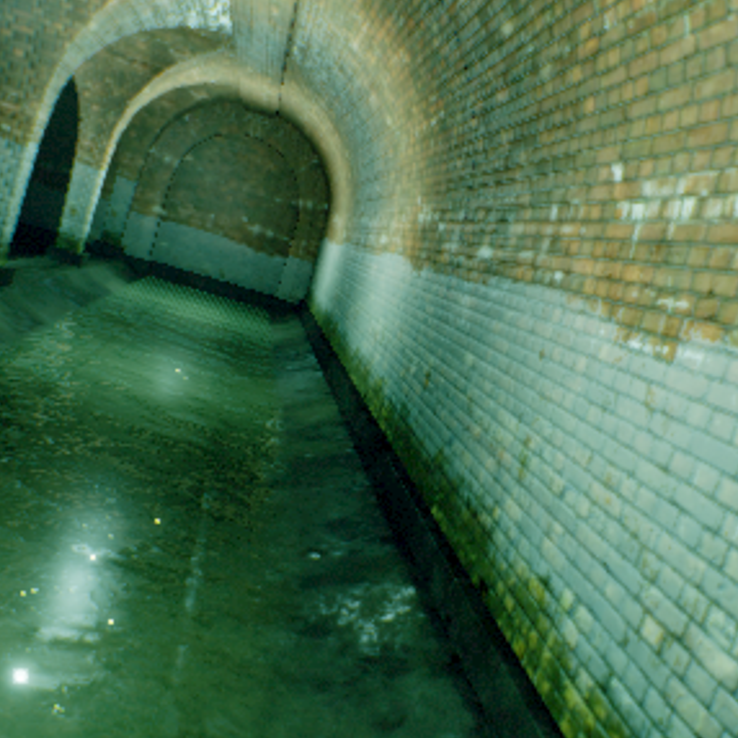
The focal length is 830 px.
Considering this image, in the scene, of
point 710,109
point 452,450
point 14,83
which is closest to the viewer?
point 710,109

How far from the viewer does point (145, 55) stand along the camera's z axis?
14460mm

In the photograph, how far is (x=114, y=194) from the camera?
784 inches

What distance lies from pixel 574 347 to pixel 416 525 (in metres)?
2.00

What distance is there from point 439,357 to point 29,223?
16.8 meters

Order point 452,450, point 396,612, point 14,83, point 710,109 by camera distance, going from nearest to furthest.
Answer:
point 710,109
point 396,612
point 452,450
point 14,83

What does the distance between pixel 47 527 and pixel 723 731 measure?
4349 millimetres

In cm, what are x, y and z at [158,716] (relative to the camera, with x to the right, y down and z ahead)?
(-88, 148, 358)

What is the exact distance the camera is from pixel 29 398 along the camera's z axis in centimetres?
770

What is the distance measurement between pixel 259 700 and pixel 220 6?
9731 millimetres

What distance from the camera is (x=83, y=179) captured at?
15.5m

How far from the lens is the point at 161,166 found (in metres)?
20.1

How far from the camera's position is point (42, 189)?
20320mm

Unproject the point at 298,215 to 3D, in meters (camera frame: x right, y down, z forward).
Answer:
(-1.71, -3.87, 20.99)

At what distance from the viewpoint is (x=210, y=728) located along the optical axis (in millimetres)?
3558

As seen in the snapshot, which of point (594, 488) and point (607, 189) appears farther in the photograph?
point (607, 189)

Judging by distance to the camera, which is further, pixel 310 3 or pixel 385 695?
pixel 310 3

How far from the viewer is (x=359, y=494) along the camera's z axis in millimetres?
6592

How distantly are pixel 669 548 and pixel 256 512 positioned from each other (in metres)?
4.05

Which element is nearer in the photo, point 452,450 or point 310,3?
point 452,450

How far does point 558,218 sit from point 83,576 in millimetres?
3402

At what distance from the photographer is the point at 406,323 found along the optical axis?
8045 mm

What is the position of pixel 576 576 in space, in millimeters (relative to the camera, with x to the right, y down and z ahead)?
(869, 859, 3363)
